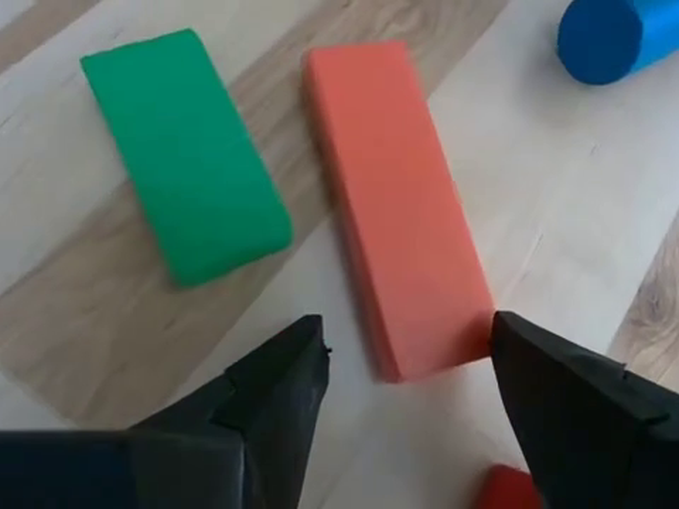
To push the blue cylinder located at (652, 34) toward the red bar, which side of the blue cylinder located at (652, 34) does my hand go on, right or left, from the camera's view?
right

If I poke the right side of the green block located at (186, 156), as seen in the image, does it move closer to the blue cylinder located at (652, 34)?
no

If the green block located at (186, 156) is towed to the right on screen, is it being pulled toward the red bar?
yes

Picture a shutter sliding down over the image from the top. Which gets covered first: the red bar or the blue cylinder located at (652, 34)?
the blue cylinder

